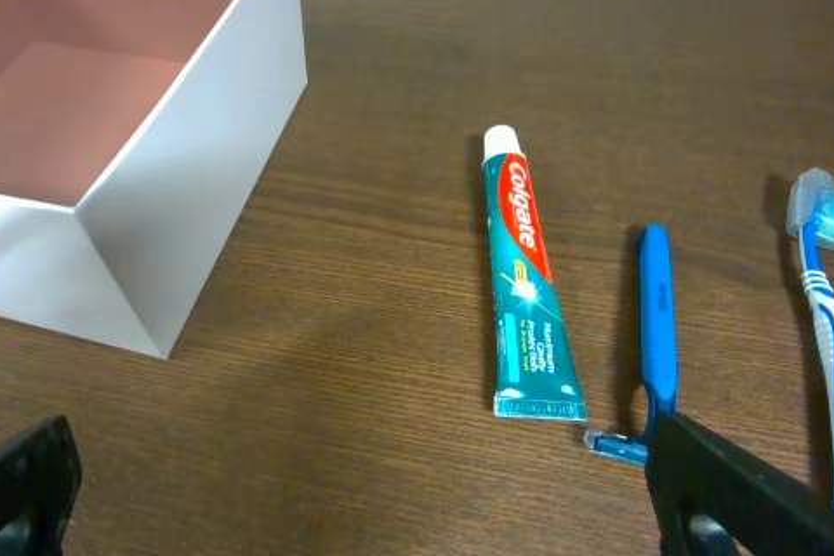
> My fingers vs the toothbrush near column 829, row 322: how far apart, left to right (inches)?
7.5 inches to the right
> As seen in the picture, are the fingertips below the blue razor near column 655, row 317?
yes
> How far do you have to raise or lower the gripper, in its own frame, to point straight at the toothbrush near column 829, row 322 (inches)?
2.0 inches down
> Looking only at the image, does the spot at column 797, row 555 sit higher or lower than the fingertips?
lower
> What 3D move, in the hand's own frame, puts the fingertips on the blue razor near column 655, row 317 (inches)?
4.8 inches to the right, 1.9 inches down, 4.7 inches forward
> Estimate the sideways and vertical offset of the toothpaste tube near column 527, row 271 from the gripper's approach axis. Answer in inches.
2.9 inches to the right, 1.4 inches down
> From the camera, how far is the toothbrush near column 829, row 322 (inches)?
8.7 inches
